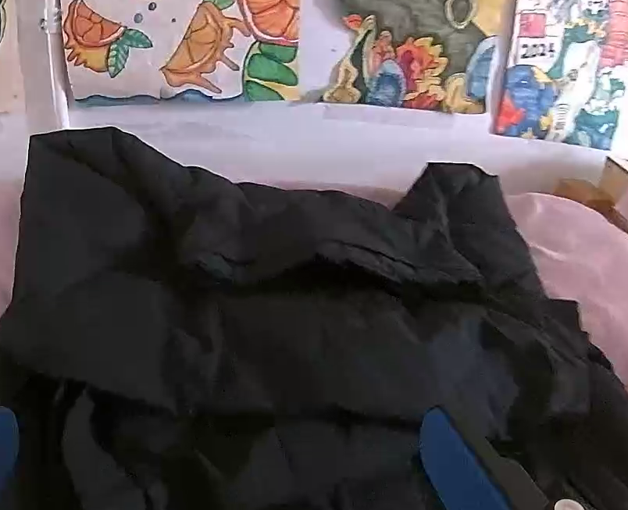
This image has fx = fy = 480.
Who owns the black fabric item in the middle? I can't tell from the photo who owns it.
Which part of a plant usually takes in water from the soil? The roots
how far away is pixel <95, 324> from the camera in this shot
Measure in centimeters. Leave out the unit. 26.1
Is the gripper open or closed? The gripper is open, with its blue fingertips wide apart.
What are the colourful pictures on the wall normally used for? They are normally used to decorate a room.
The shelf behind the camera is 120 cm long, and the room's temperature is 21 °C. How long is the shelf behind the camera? The shelf behind the camera is 120 cm long.
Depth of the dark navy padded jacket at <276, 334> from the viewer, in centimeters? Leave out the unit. 28.4
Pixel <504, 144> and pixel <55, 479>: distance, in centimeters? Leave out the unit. 63.6
